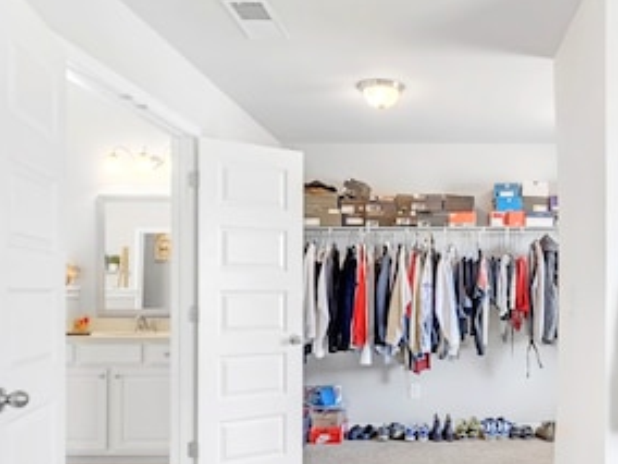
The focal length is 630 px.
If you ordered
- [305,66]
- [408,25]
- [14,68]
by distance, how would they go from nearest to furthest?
[14,68] < [408,25] < [305,66]

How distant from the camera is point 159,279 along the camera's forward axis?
533 centimetres

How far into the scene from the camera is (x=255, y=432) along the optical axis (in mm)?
3917

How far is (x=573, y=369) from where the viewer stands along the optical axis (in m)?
2.74

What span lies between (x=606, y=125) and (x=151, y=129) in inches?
154

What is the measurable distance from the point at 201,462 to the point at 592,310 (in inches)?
95.3

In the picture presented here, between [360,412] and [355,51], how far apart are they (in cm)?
322

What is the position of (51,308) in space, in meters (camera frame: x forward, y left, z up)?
(2.33, 0.82, -0.26)

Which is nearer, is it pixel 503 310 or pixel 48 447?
pixel 48 447

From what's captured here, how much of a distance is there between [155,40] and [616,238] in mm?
2456

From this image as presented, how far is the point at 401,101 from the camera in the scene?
437cm

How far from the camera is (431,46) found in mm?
3385

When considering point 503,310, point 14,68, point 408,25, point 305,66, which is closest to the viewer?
point 14,68

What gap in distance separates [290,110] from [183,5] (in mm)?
1691

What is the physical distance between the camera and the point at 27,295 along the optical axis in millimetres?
2137

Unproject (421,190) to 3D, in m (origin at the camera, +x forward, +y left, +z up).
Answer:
(5.63, -1.03, 0.37)

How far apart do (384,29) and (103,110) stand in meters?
2.94

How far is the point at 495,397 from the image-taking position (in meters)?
5.21

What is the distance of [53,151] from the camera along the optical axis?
239cm

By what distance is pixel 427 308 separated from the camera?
4.86 metres

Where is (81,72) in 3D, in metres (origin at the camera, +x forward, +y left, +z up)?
(2.79, 0.85, 0.62)

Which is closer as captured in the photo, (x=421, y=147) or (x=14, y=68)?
(x=14, y=68)

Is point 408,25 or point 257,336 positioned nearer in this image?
point 408,25
